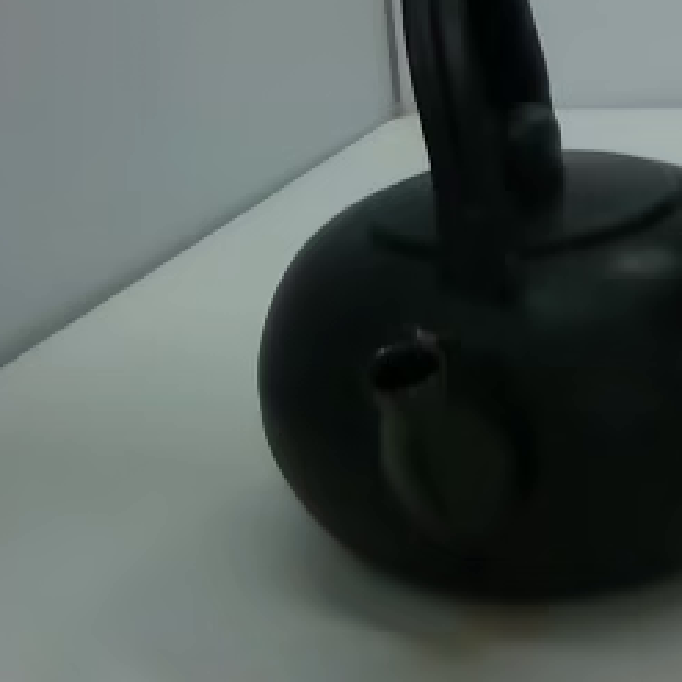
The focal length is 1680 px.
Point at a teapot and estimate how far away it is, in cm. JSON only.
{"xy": [542, 357], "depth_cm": 34.4}
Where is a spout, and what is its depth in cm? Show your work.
Pixel: (445, 451)
Endpoints: (373, 357), (496, 531)
Apparent span = sqrt((496 - 373)^2 + (531 - 357)^2) = 213 px
True span: about 4.7 cm
Depth = focal length * true span / apparent span = 1680 * 4.7 / 213 = 37.1 cm
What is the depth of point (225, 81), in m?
0.696
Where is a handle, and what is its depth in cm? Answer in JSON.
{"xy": [481, 81], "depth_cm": 33.8}
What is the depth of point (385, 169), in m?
0.746
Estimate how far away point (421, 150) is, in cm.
76.4
